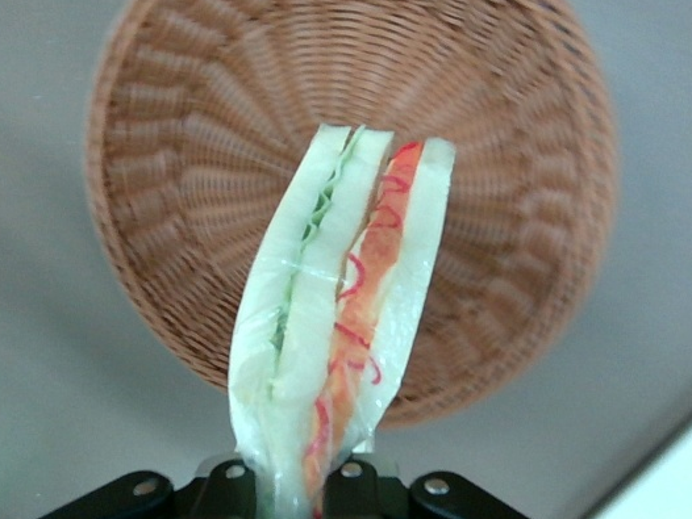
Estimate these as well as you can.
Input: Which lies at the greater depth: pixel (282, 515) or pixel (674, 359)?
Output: Pixel (674, 359).
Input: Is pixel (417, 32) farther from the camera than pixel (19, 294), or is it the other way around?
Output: Pixel (19, 294).
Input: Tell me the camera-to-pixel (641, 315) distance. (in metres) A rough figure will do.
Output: 0.32 m.
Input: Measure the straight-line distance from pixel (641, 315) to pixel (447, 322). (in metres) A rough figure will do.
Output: 0.12 m.
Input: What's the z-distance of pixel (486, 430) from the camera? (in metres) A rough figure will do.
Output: 0.36 m.
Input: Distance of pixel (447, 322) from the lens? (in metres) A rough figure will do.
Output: 0.33 m.
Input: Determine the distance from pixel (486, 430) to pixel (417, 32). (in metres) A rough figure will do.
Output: 0.27 m.
